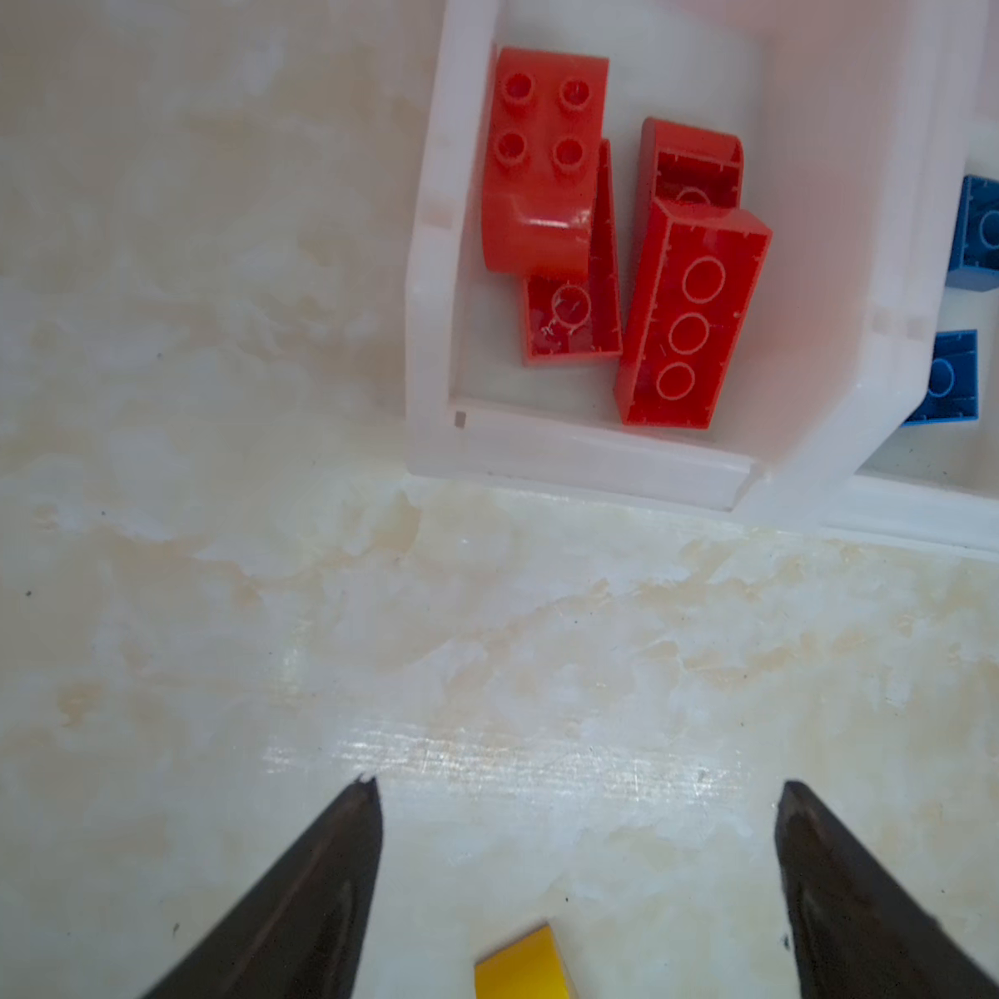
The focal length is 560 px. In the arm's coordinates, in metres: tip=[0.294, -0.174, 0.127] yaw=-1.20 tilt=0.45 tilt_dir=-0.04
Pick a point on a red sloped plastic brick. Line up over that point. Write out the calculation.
Red sloped plastic brick: at (548, 101)
Spot straight below the gripper: (511, 619)
Error right in the image ≈ 0.009 m
Error up in the image ≈ 0.149 m
Image right, in the arm's axes = (cos(yaw), sin(yaw)) = (cos(-1.20), sin(-1.20)) = (0.362, -0.932)
Image up, in the arm's axes = (-sin(yaw), cos(yaw)) = (0.932, 0.362)
Move = error right × image right + error up × image up = 0.009 × (0.362, -0.932) + 0.149 × (0.932, 0.362) = (0.142, 0.046) m
New position = tip + move = (0.294, -0.174) + (0.142, 0.046) = (0.436, -0.128) m
Length of the move = √(0.142² + 0.046²) = 0.149 m
Lined up before the move (within 0.02 m)? 0.149 ≥ 0.02, so no
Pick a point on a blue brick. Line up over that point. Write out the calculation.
Blue brick: at (991, 247)
Spot straight below the gripper: (511, 619)
Error right in the image ≈ 0.181 m
Error up in the image ≈ 0.130 m
Image right, in the arm's axes = (cos(yaw), sin(yaw)) = (cos(-1.20), sin(-1.20)) = (0.362, -0.932)
Image up, in the arm's axes = (-sin(yaw), cos(yaw)) = (0.932, 0.362)
Move = error right × image right + error up × image up = 0.181 × (0.362, -0.932) + 0.130 × (0.932, 0.362) = (0.187, -0.122) m
New position = tip + move = (0.294, -0.174) + (0.187, -0.122) = (0.481, -0.296) m
Length of the move = √(0.187² + (-0.122)²) = 0.223 m
Lined up before the move (within 0.02 m)? 0.223 ≥ 0.02, so no
